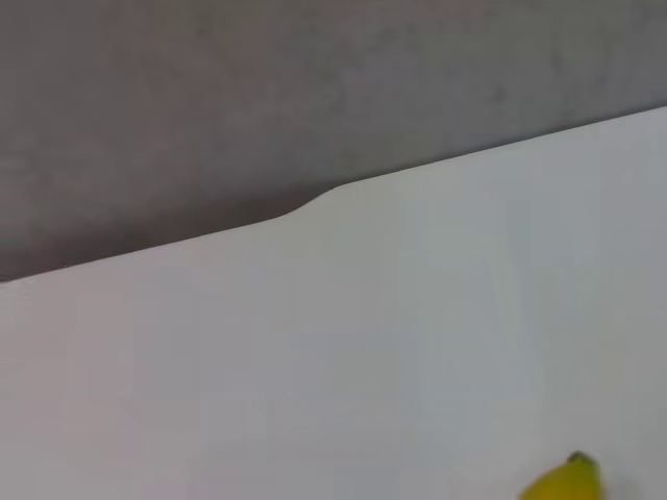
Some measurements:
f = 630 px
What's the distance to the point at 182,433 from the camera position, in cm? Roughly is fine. 38 centimeters.
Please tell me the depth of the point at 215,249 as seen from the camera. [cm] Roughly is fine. 46 centimeters.
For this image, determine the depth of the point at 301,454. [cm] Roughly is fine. 35 centimeters.
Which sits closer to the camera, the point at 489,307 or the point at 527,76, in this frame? The point at 489,307.
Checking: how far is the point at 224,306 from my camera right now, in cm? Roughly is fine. 43 centimeters.
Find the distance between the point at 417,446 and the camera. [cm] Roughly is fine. 33 centimeters.
